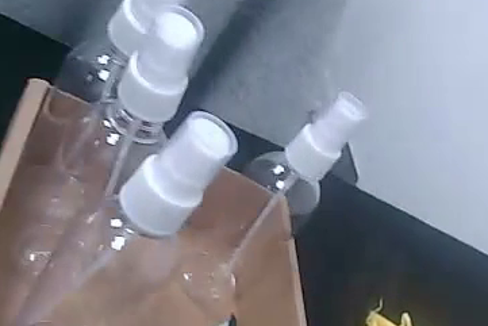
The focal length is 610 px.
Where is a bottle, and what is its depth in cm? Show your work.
Pixel: (112, 260)
Edges: (94, 212), (169, 276)
Size in the image = sqrt((169 - 94)**2 + (276 - 212)**2) = 99 px
Actual size ~ 3.8 cm
Distance from the camera = focal length * actual size / size in the image = 610 * 3.8 / 99 = 23.4 cm
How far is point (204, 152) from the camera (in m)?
0.195
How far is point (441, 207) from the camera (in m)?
1.128
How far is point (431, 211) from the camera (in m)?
1.147
